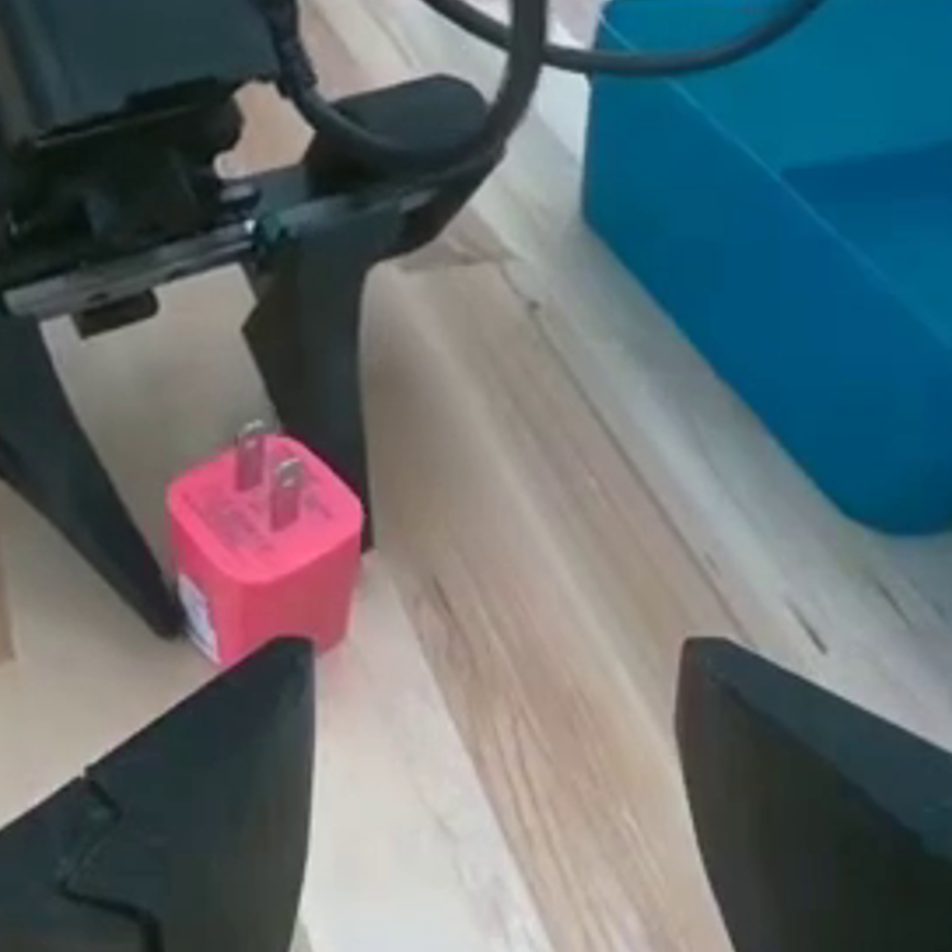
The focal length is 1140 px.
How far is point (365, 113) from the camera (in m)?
0.266
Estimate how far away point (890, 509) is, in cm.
29.3
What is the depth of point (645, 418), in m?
0.326
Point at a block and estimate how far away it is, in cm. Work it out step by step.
Position in the image: (267, 551)
Opposite edges: (171, 561), (361, 528)
Size in the image = √((361 - 171)² + (561 - 528)²) = 193 px
Physical size ≈ 4.0 cm
Distance = focal length × physical size / size in the image = 1140 × 4.0 / 193 = 23.6 cm
